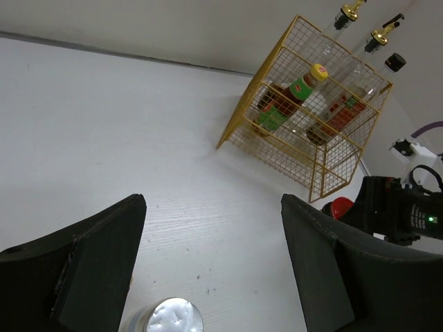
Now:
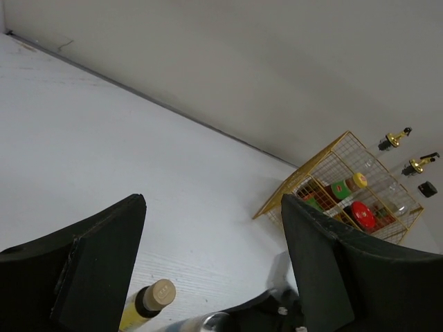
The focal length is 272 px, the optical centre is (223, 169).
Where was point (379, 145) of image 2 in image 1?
[335, 24]
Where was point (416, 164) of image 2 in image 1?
[379, 36]
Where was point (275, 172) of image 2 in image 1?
[230, 88]
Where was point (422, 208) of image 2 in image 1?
[391, 84]
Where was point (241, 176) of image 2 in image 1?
[192, 105]
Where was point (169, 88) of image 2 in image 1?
[68, 20]
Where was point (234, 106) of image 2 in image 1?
[158, 21]
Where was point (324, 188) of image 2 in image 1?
[283, 93]
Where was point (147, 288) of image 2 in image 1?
hidden
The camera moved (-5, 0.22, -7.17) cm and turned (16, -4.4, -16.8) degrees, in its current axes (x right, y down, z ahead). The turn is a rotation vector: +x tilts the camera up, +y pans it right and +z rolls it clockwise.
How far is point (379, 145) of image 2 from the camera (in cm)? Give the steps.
Match in image 1: (335, 24)
Lens distortion: small
With the camera's turn undone = (335, 24) rotated by (-16, 4.4, 16.8) degrees = (375, 145)
Parallax in x = 375 - 379 = -4 px, too small to triangulate
Depth by eye: about 58.6 cm
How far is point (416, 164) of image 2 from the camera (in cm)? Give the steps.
Match in image 1: (379, 36)
Lens distortion: small
With the camera's turn undone = (379, 36) rotated by (-16, 4.4, 16.8) degrees = (417, 166)
Parallax in y = 166 - 164 = 2 px, too small to triangulate
Depth by eye: about 56.4 cm
